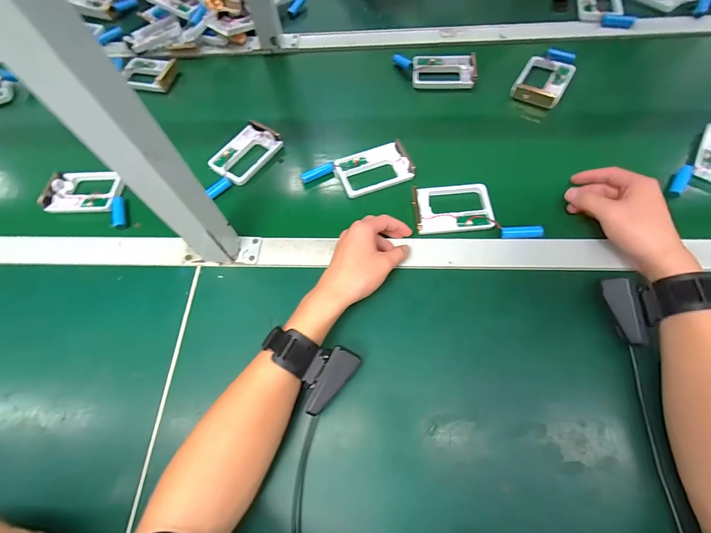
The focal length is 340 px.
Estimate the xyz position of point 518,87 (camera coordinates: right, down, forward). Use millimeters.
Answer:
(257, -281, 534)

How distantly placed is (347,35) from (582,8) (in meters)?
0.44

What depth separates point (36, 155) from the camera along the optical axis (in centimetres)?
75.6

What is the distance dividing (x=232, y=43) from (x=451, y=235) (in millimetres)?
579

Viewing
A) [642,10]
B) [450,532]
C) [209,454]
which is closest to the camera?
[209,454]

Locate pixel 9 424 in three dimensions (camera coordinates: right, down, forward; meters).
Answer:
(-0.373, 0.171, 0.367)

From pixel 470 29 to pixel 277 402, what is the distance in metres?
0.71

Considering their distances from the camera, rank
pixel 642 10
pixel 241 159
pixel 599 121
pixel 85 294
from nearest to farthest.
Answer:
pixel 85 294, pixel 241 159, pixel 642 10, pixel 599 121

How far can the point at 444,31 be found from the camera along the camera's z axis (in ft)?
2.06

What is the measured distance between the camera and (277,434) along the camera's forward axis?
30.8 centimetres

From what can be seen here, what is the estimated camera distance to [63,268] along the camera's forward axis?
1.464 ft

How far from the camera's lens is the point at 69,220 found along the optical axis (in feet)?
2.00

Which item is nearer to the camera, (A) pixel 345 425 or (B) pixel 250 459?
(B) pixel 250 459

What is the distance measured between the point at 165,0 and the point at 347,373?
0.78 metres

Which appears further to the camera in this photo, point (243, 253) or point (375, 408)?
point (243, 253)

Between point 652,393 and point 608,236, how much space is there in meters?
0.16

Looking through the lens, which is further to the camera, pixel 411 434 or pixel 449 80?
pixel 449 80

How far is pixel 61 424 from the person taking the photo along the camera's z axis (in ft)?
1.19

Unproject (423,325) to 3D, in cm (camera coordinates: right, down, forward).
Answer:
(7.4, 6.5, 37.4)

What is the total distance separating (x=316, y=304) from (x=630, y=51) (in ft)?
3.62

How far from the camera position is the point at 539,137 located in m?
1.14

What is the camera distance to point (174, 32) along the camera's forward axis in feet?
2.14

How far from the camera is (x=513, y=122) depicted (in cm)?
112.4
